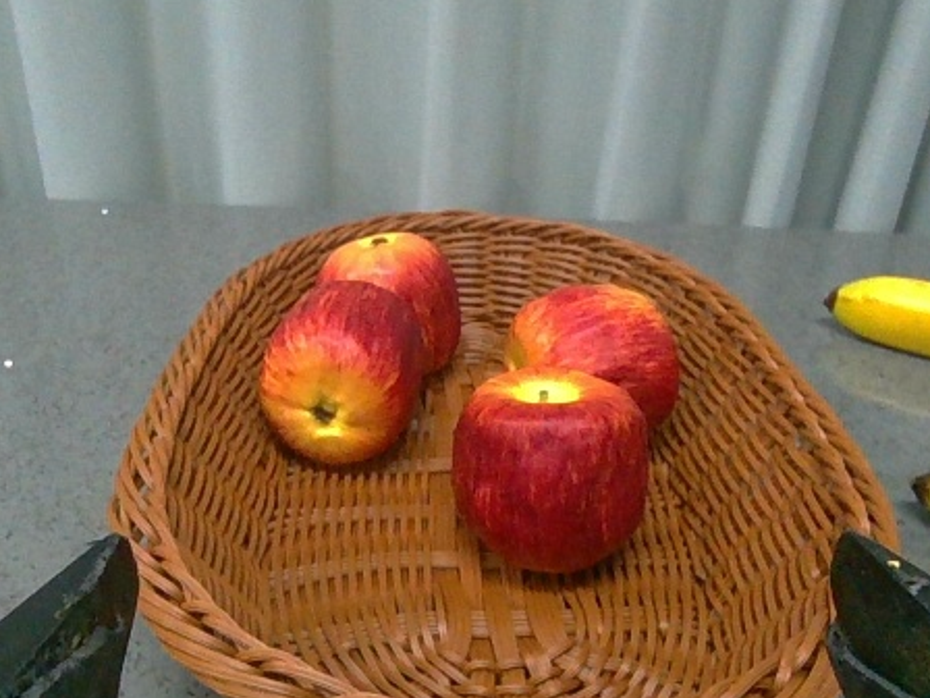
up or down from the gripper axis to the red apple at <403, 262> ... down
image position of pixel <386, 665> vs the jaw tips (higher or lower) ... lower
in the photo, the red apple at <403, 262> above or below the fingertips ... above
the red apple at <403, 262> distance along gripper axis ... 273 millimeters
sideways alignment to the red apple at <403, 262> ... 5 millimeters left
